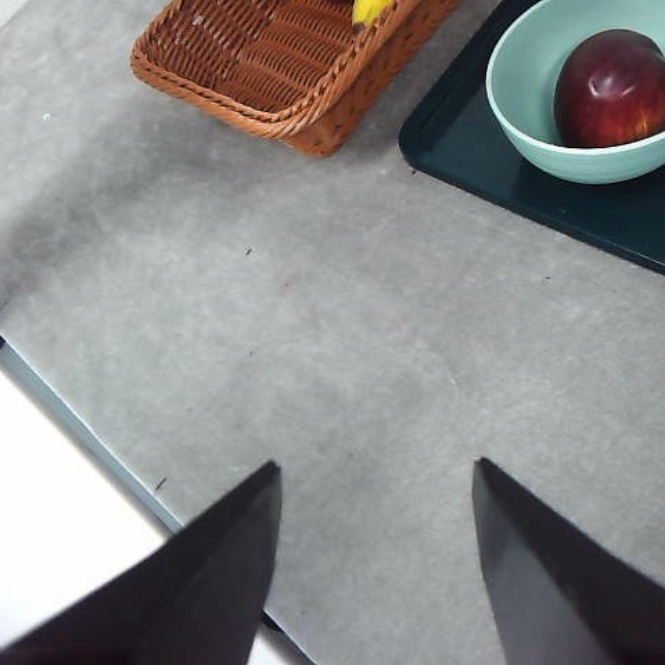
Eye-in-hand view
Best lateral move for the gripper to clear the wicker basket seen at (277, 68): right.
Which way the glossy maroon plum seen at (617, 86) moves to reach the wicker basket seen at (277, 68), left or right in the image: left.
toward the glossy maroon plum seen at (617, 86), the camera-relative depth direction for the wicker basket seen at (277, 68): closer
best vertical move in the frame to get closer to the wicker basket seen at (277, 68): up
